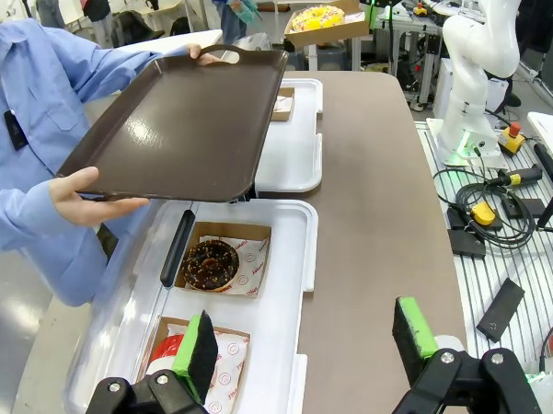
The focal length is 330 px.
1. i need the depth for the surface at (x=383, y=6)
approximately 41.6 cm
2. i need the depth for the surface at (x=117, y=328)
approximately 46.4 cm
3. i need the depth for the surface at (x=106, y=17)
approximately 248.6 cm
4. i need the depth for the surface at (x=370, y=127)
approximately 78.3 cm
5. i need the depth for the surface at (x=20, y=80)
approximately 43.8 cm
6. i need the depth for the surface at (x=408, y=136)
approximately 75.1 cm
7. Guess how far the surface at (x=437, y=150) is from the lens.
approximately 92.6 cm
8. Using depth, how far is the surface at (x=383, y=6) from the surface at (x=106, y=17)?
approximately 309.4 cm
